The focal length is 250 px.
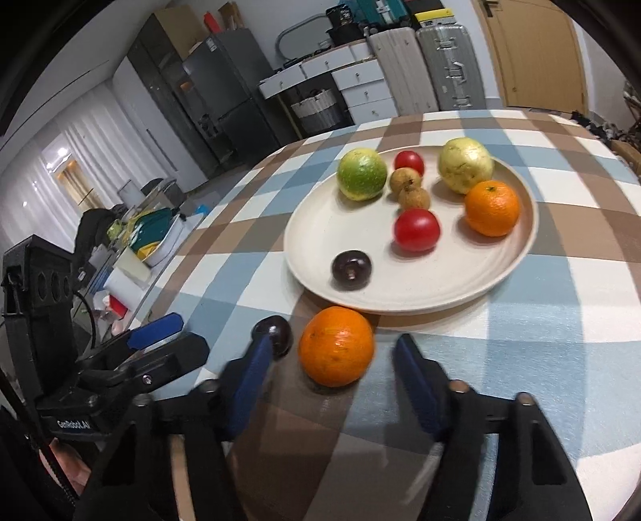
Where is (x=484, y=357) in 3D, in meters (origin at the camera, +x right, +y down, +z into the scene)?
(0.079, 0.041, 0.105)

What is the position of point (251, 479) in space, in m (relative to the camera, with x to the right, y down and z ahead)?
(-0.048, 0.119, 0.103)

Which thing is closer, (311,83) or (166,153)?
(311,83)

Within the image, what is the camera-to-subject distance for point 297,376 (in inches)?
5.57

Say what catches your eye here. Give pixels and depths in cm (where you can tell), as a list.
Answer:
- plate (460, 296): 10.3 cm
- desk (561, 320)
- dark plum (276, 330): 14.6 cm

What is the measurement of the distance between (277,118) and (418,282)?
2237 millimetres

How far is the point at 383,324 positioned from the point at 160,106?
10.930 feet

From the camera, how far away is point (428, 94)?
1201 millimetres

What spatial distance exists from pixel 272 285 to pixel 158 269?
665mm

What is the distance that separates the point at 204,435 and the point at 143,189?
2296 millimetres

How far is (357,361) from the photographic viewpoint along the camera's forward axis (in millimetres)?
107

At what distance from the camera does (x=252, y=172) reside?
0.481 m

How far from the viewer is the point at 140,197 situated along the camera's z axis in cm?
115.6

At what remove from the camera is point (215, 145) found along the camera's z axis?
223.7cm

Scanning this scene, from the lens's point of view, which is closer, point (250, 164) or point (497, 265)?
point (497, 265)

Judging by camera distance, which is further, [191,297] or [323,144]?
[323,144]

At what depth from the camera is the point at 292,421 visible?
122 millimetres

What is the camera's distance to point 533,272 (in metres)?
0.118
